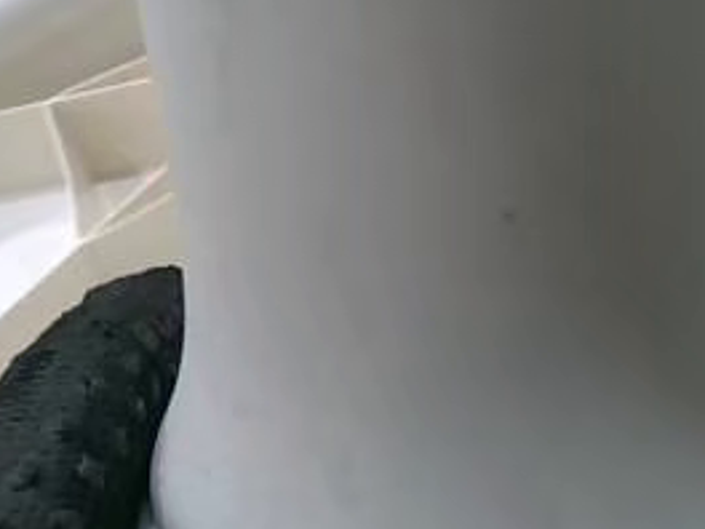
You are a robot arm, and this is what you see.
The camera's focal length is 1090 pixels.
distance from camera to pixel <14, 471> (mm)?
65 millimeters
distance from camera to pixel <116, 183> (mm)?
344 millimeters
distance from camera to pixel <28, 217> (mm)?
355 millimeters
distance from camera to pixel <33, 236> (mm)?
342 millimeters
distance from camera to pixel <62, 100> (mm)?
351 millimeters
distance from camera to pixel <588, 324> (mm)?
56 millimeters
